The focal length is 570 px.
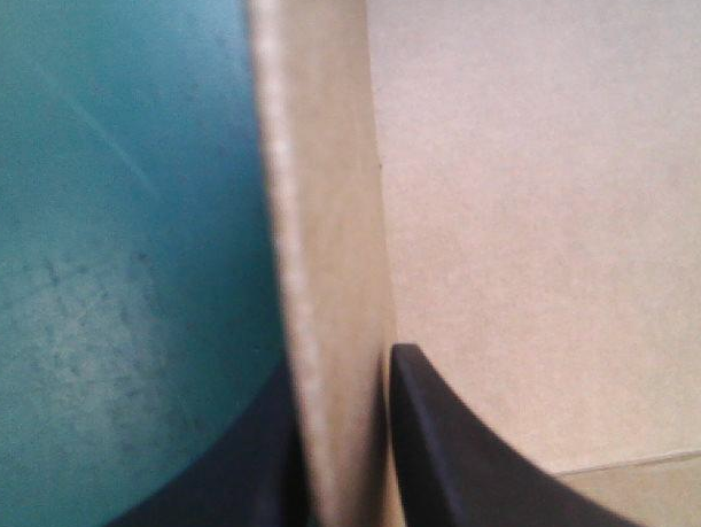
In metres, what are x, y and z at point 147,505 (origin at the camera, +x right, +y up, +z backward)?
(-0.024, -0.028, -0.068)

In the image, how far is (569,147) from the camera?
6.32 inches

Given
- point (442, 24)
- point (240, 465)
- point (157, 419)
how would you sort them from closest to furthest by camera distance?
point (240, 465) < point (442, 24) < point (157, 419)

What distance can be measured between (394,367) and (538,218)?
3.17 inches

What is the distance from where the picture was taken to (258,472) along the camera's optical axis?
0.075 metres

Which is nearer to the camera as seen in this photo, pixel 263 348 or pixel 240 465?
pixel 240 465

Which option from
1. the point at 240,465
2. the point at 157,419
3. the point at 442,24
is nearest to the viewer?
the point at 240,465

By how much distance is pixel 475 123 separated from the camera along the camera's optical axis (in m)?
0.159

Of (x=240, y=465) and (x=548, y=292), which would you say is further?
(x=548, y=292)

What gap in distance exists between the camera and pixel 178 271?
0.593 feet

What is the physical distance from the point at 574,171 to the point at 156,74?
0.411 ft

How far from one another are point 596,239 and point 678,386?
53mm

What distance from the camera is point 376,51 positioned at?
15.8 cm

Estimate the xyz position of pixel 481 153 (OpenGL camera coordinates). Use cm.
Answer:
(3.7, 3.1, -16.0)

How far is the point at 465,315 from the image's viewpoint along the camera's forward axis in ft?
0.548

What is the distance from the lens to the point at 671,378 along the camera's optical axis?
0.174 metres

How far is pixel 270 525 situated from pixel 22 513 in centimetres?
17.5

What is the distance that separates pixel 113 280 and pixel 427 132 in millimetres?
108

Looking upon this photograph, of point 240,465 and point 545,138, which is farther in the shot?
point 545,138

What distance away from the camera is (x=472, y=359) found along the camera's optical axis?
0.554ft

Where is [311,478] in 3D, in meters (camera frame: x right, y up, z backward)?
(-0.006, -0.032, -0.086)

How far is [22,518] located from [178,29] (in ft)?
0.553

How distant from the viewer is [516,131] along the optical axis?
0.160 metres
